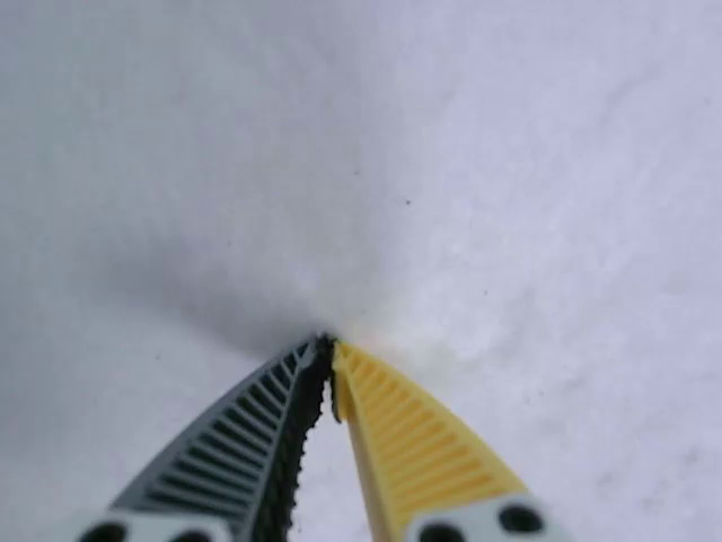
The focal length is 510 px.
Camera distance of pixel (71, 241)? Maybe 13.4cm.
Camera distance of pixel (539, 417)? Maybe 16.1cm.
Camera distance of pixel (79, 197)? Maybe 13.0cm.
